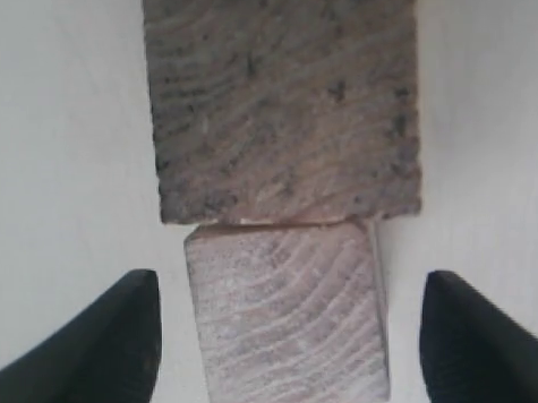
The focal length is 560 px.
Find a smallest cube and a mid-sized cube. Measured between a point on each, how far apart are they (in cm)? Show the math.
Smallest cube: pixel (289, 302), depth ≈ 11.1 cm
Mid-sized cube: pixel (282, 52), depth ≈ 9.7 cm
Difference across the image ≈ 4.7 cm
Depth difference = 11.1 - 9.7 = 1.4 cm
Straight-line distance = sqrt(difference across the image^2 + depth difference^2) = sqrt(4.7^2 + 1.4^2) = 4.9 cm
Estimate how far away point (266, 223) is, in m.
0.108
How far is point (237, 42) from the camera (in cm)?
9.7
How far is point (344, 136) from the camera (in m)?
0.097
